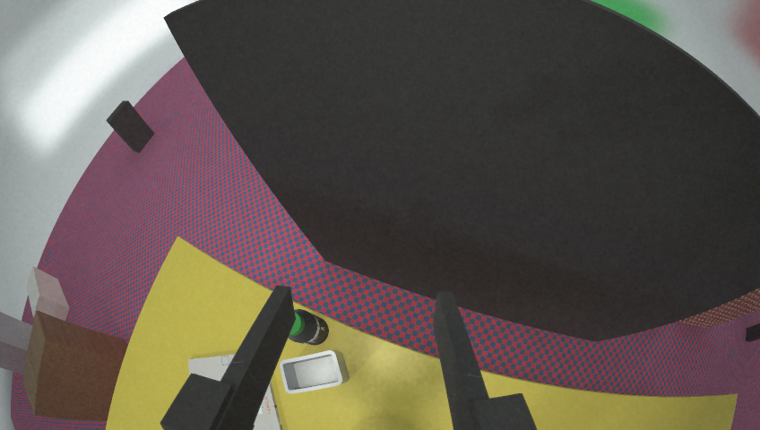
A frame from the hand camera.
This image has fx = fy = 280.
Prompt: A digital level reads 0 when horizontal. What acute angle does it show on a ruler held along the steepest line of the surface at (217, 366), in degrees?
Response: 0

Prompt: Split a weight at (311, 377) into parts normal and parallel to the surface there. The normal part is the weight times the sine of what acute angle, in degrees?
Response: 90

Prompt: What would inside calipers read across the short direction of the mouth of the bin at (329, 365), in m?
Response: 0.04

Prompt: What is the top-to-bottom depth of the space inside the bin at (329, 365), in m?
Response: 0.04

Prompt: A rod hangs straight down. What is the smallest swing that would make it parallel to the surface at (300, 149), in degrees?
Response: 0

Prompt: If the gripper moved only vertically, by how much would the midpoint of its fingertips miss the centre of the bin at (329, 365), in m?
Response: 0.12

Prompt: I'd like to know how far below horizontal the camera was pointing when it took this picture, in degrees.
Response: 61

